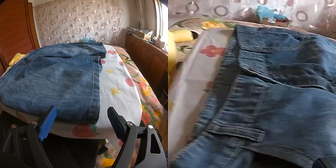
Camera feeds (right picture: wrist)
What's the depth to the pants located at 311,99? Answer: 222 millimeters.
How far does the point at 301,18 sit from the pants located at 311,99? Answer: 2029 millimeters.
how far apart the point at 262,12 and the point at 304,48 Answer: 1687 millimeters.
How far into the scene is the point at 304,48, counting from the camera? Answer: 385 millimeters.
